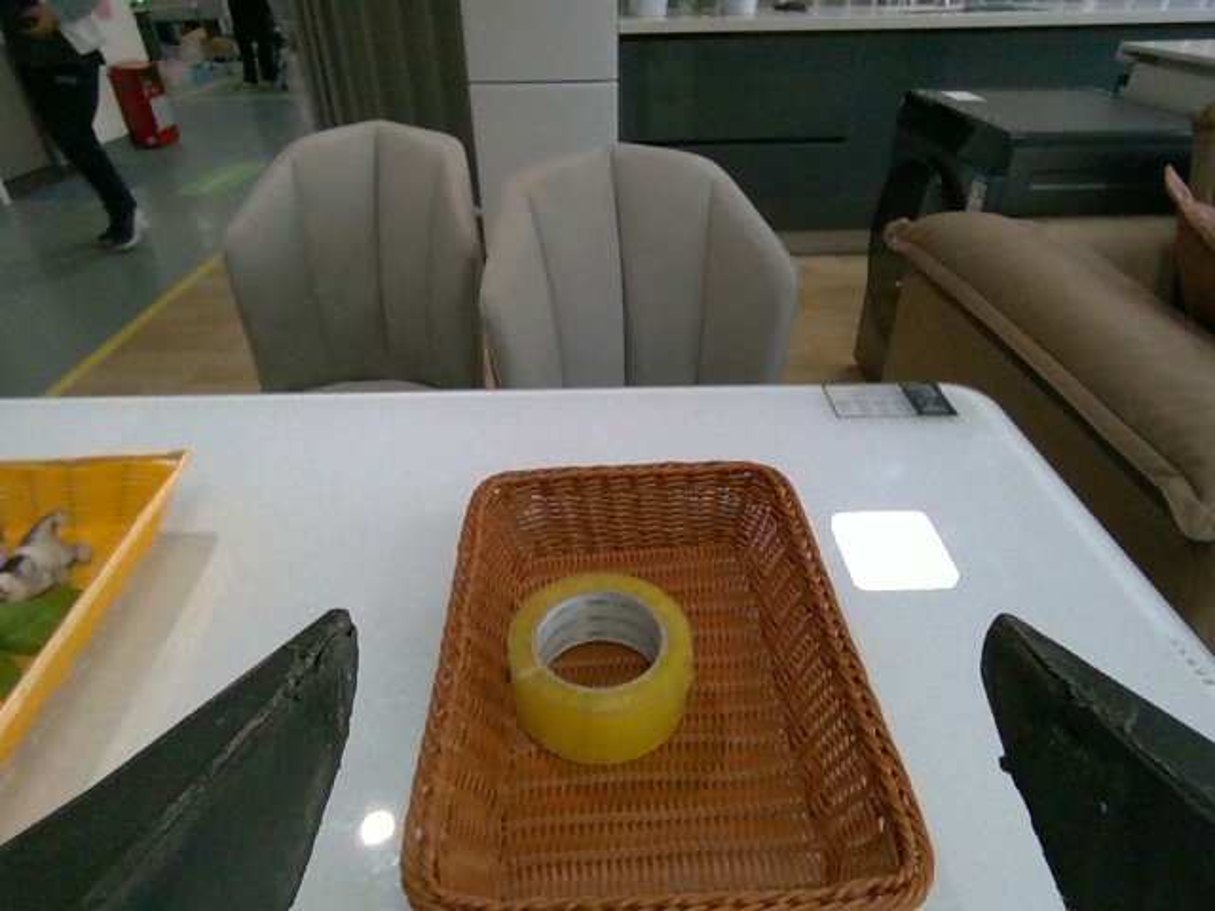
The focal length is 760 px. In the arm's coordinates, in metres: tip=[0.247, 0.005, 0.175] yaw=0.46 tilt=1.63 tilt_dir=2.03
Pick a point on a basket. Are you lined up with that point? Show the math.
Basket: pixel (773, 801)
Spot straight below the gripper: below the picture
Gap right in the picture ≈ 0.075 m
Gap up in the picture ≈ 0.215 m
Picture right, in the arm's axes = (cos(yaw), sin(yaw)) = (cos(0.46), sin(0.46)) = (0.896, 0.444)
Picture up, in the arm's axes = (-sin(yaw), cos(yaw)) = (-0.444, 0.896)
Move = gap right × picture right + gap up × picture up = 0.075 × (0.896, 0.444) + 0.215 × (-0.444, 0.896) = (-0.028, 0.226) m
New position = tip + move = (0.247, 0.005) + (-0.028, 0.226) = (0.219, 0.231) m
Distance to move = √((-0.028)² + 0.226²) = 0.228 m
Lined up (within 0.02 m)? 0.228 ≥ 0.02, so no
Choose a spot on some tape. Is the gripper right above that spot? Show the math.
Tape: pixel (604, 725)
Spot straight below the gripper: below the picture
Gap right in the picture ≈ -0.019 m
Gap up in the picture ≈ 0.228 m
Picture right, in the arm's axes = (cos(yaw), sin(yaw)) = (cos(0.46), sin(0.46)) = (0.896, 0.444)
Picture up, in the arm's axes = (-sin(yaw), cos(yaw)) = (-0.444, 0.896)
Move = gap right × picture right + gap up × picture up = -0.019 × (0.896, 0.444) + 0.228 × (-0.444, 0.896) = (-0.118, 0.196) m
New position = tip + move = (0.247, 0.005) + (-0.118, 0.196) = (0.129, 0.201) m
Distance to move = √((-0.118)² + 0.196²) = 0.229 m
Lined up (within 0.02 m)? 0.229 ≥ 0.02, so no
